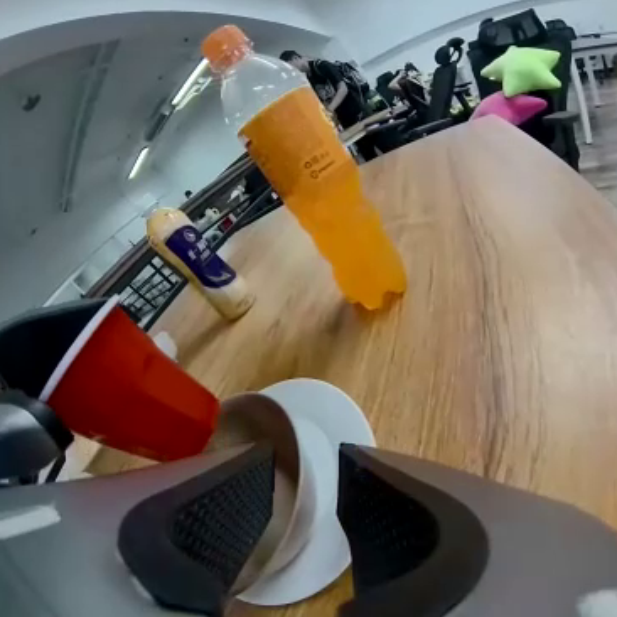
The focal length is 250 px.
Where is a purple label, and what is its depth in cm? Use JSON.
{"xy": [187, 241], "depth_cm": 31.9}
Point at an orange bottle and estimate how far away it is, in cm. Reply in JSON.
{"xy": [284, 128], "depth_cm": 13.0}
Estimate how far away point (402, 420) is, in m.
0.14
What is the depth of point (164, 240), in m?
0.30
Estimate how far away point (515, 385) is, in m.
0.12
